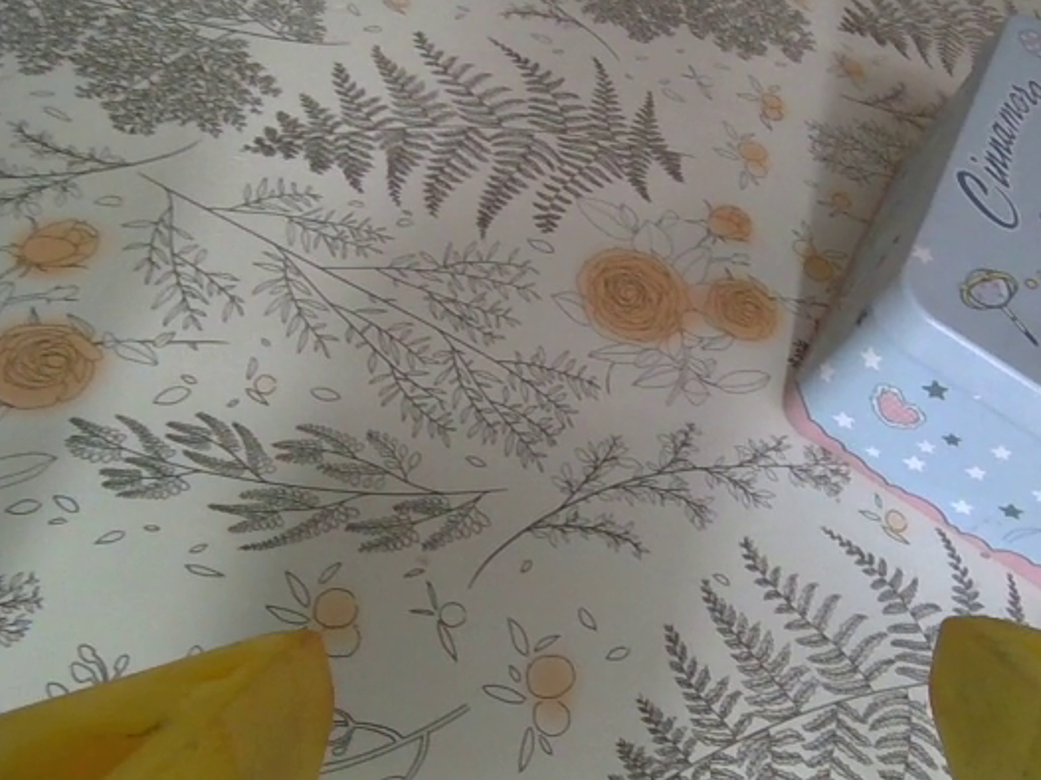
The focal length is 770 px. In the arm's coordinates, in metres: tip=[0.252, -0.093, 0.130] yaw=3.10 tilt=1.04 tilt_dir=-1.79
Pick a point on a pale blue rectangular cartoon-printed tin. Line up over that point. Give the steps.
Pale blue rectangular cartoon-printed tin: at (1026, 359)
Where the gripper would land: (494, 763)
Error right in the picture ~ 0.120 m
Error up in the picture ~ 0.090 m
Picture right, in the arm's axes = (cos(yaw), sin(yaw)) = (cos(3.10), sin(3.10)) = (-0.999, 0.042)
Picture up, in the arm's axes = (-sin(yaw), cos(yaw)) = (-0.042, -0.999)
Move = error right * picture right + error up * picture up = 0.120 * (-0.999, 0.042) + 0.090 * (-0.042, -0.999) = (-0.124, -0.085) m
New position = tip + move = (0.252, -0.093) + (-0.124, -0.085) = (0.128, -0.178) m
Length of the move = sqrt((-0.124)**2 + (-0.085)**2) = 0.150 m
Lined up already (within 0.02 m)? 0.150 >= 0.02, so no
